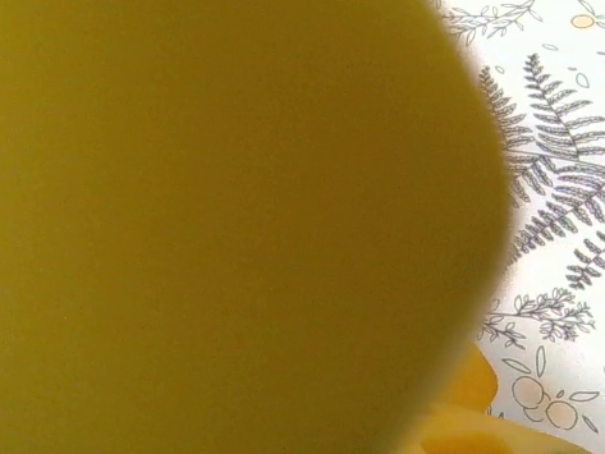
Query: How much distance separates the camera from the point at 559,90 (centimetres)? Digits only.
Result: 20.2
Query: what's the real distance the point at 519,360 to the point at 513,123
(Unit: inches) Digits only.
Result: 3.7
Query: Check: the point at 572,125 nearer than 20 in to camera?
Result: Yes.
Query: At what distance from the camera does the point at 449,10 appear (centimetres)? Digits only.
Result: 23.8
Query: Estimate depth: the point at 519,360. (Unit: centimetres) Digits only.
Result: 16.1
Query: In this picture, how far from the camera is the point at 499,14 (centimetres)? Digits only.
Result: 22.9
